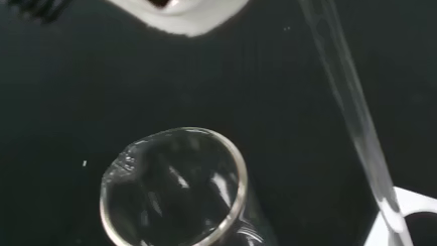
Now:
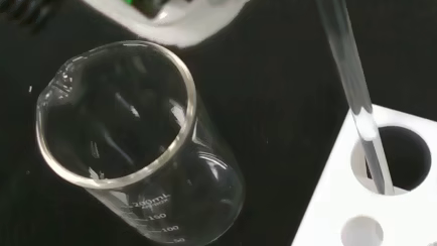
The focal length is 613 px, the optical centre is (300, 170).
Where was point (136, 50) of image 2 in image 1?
[195, 135]
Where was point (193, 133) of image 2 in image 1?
[241, 212]
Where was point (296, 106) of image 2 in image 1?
[331, 185]
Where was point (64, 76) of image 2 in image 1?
[127, 157]
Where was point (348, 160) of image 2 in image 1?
[385, 242]
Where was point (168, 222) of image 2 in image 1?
out of view
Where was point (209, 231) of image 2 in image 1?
out of view
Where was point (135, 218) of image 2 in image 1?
out of view
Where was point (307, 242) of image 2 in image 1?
out of view
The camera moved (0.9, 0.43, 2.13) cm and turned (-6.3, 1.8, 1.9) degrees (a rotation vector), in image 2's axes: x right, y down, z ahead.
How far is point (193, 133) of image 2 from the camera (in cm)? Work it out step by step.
Same point in image 1: (241, 212)
Lens distortion: small
With the camera's turn undone = (241, 212) rotated by (6.3, -1.8, -1.9) degrees = (222, 147)
Disparity in x = 222 - 193 = 29 px
Pixels from centre = 222 - 300 = -78 px
Depth = (focal length × move right - pixels from centre × move ahead) / disparity = (613 × 0.9 - (-78) × 2.13) / 29 = (551.7 - (-166.14)) / 29 = 717.84 / 29 = 24.8 cm
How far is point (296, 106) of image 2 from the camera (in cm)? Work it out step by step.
Same point in image 1: (331, 185)
Lens distortion: small
With the camera's turn undone = (331, 185) rotated by (6.3, -1.8, -1.9) degrees = (311, 117)
Disparity in x = 311 - 296 = 15 px
Pixels from centre = 311 - 300 = 11 px
Depth = (focal length × move right - pixels from centre × move ahead) / disparity = (613 × 0.9 - 11 × 2.13) / 15 = (551.7 - 23.43) / 15 = 528.27 / 15 = 35.2 cm
